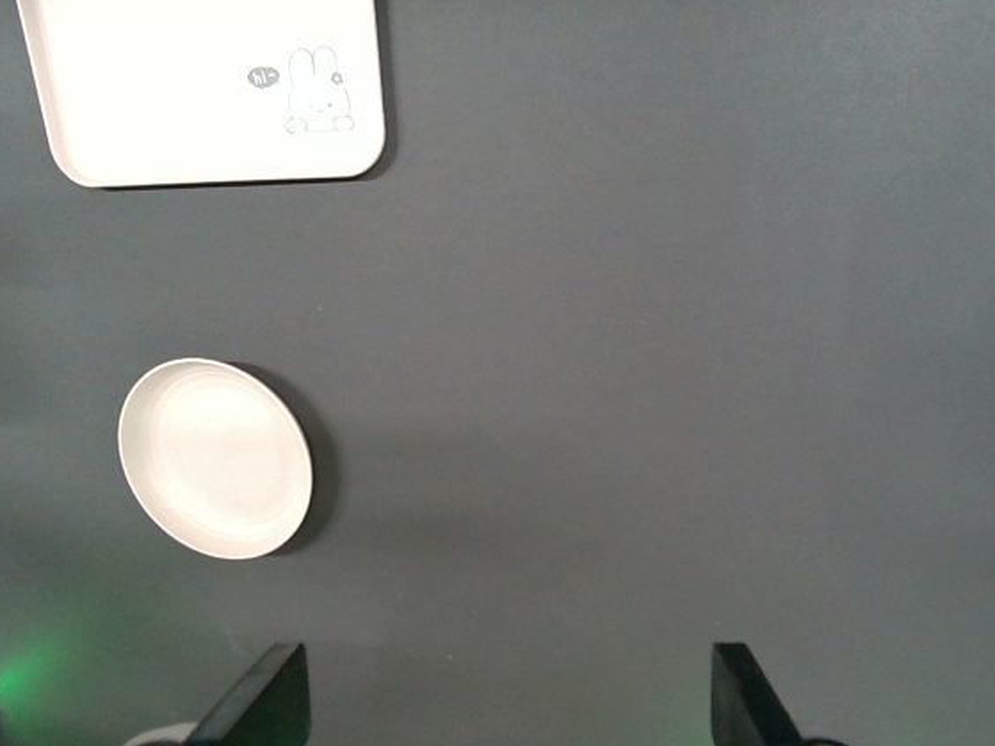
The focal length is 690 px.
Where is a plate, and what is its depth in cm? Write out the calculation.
Location: (210, 447)
Endpoints: (138, 381), (290, 533)
Span in the image = √((290 - 138)² + (533 - 381)²) = 215 px
Physical span ≈ 19.7 cm
Depth = focal length × physical span / span in the image = 690 × 19.7 / 215 = 63.2 cm
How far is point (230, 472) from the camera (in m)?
0.66
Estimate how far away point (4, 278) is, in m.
0.65
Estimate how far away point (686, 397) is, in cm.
57.0
